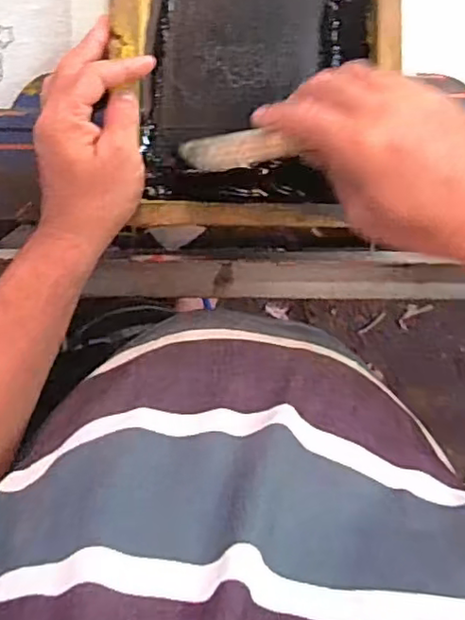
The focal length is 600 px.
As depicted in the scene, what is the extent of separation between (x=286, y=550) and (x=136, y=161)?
24.1cm

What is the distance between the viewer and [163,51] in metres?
0.457

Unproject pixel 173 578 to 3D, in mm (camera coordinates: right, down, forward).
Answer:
(-29, 108, 286)

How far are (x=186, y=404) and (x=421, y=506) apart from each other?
0.442 ft

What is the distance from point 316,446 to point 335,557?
0.062 metres

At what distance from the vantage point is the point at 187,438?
0.365m

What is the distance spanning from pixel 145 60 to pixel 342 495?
298 millimetres

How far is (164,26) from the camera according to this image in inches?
17.79

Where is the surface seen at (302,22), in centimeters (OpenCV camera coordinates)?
(5.8, -24.0, 46.6)

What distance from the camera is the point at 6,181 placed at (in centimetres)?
46.1

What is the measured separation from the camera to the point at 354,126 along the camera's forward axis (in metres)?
0.339

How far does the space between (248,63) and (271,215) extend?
5.08 inches

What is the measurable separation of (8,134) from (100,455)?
0.866ft

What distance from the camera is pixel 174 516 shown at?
318 millimetres

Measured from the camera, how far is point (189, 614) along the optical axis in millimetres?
272

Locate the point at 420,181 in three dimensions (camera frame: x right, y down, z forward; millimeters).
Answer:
(99, -75, 337)

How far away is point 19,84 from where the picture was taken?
1.464ft

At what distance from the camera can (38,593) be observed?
0.930 feet
